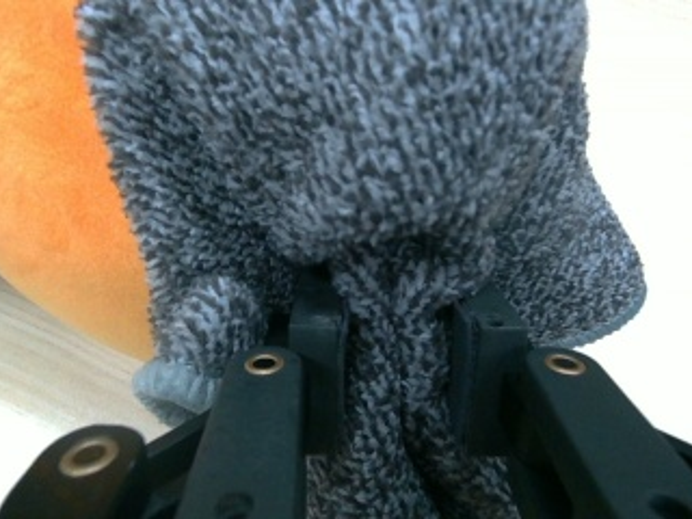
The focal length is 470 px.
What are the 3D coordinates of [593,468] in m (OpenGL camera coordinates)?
(0.026, -0.022, -0.048)

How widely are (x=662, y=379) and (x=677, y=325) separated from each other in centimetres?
2.4

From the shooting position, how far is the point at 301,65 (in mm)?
63

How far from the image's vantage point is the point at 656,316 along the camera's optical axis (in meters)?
0.174

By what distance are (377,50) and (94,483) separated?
6.1 centimetres

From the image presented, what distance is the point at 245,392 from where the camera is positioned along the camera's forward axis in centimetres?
6.3

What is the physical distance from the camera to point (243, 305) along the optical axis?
85 mm

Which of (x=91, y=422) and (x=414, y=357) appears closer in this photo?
(x=414, y=357)

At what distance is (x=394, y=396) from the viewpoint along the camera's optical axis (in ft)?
0.265

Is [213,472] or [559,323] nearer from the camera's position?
[213,472]

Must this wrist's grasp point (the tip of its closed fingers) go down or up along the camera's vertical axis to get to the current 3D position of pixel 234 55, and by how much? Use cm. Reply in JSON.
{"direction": "up", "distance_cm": 3.6}

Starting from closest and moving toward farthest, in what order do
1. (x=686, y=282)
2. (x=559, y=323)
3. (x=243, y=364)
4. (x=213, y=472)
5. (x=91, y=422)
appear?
(x=213, y=472)
(x=243, y=364)
(x=559, y=323)
(x=91, y=422)
(x=686, y=282)

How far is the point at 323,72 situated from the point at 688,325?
0.585 feet

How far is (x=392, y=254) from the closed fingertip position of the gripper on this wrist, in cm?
3.9

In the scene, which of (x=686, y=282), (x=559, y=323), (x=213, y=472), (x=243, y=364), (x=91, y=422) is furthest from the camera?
(x=686, y=282)

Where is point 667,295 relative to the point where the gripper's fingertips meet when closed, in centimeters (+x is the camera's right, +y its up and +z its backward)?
(11.4, -0.5, -6.6)

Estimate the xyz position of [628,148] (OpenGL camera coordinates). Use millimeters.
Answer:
(127, 50, -210)

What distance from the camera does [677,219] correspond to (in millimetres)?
195

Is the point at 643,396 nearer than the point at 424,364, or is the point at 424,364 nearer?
the point at 424,364

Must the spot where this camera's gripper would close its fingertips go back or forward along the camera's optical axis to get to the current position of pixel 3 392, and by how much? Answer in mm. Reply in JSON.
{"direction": "forward", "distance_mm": 31}

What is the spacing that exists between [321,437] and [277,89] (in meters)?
0.054

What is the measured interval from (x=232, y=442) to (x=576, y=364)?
0.052 m

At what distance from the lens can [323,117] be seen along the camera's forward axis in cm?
6.3

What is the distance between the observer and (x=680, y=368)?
166 mm

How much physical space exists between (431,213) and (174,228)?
0.138ft

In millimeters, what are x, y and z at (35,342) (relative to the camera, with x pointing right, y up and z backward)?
(-101, -27, -151)

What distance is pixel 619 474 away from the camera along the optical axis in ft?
0.155
